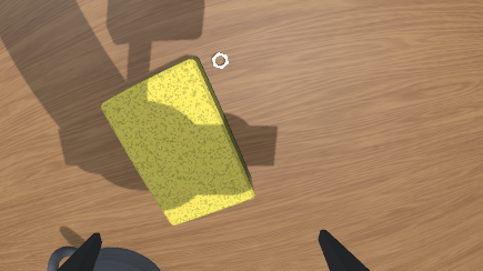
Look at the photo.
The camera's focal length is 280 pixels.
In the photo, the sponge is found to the left of the gripper.
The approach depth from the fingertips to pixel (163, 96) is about 7cm.
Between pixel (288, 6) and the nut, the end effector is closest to the nut.
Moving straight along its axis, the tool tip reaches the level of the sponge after 7cm.
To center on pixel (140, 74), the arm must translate left.
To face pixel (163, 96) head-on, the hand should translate 3cm left and 5cm up.
